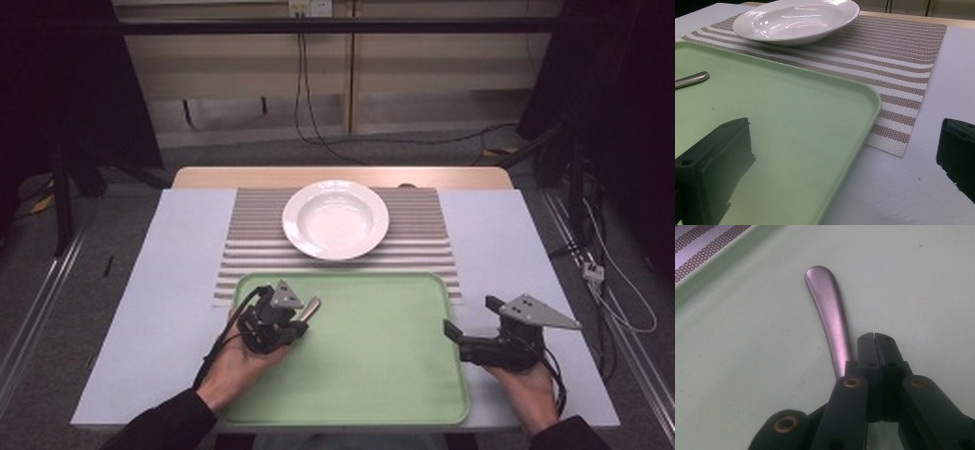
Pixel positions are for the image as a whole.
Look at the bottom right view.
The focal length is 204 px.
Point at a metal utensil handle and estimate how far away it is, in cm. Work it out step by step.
Position in the image: (829, 313)
Edges: (823, 323), (845, 316)
Size in the image = √((845 − 823)² + (323 − 316)²) = 23 px
Real size ≈ 1.4 cm
Distance from the camera = focal length × real size / size in the image = 204 × 1.4 / 23 = 12.4 cm
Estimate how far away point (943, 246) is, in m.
0.144
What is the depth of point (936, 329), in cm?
12.3
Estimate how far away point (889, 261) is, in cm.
13.9
